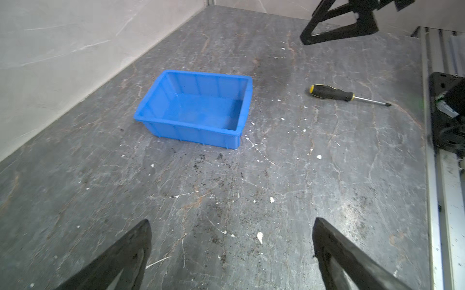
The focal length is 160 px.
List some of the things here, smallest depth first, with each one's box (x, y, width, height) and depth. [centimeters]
1. black yellow screwdriver: [310, 84, 82, 23]; 35.6 cm
2. blue plastic bin: [134, 70, 119, 79]; 37.3 cm

